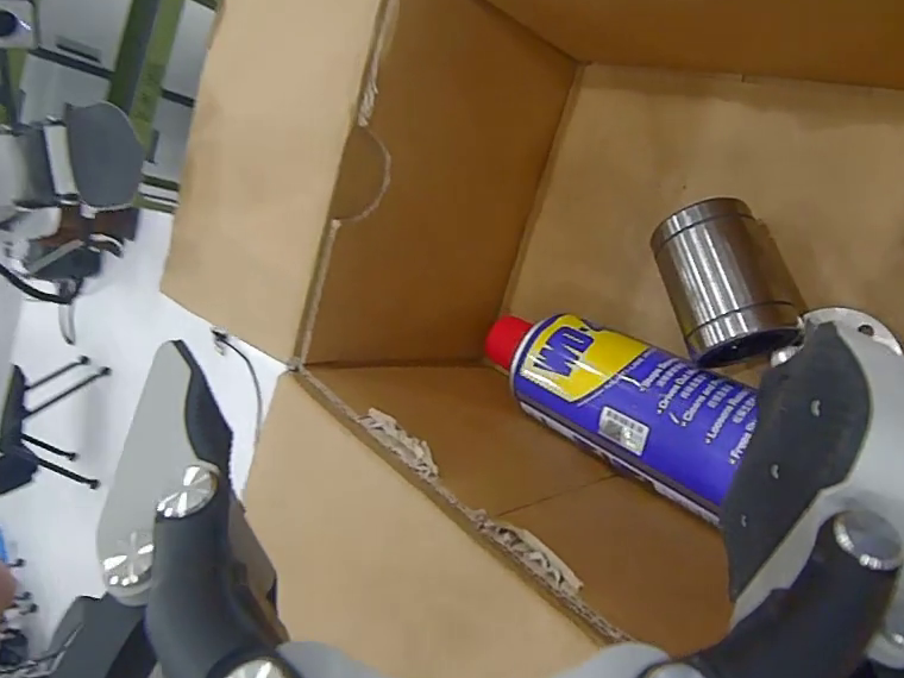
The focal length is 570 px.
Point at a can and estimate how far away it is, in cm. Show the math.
Position in the image: (621, 406)
Edge pixels: (594, 451), (637, 340)
Span in the image = √((637 - 594)² + (451 - 340)²) = 119 px
True span ≈ 6.0 cm
Distance = focal length × true span / span in the image = 570 × 6.0 / 119 = 28.7 cm
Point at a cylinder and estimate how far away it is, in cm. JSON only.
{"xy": [721, 282], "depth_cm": 25.8}
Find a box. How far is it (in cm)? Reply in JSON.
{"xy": [824, 20], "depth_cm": 21.3}
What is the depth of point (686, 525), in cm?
26.1
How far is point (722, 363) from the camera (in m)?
0.284
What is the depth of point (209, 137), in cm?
32.8
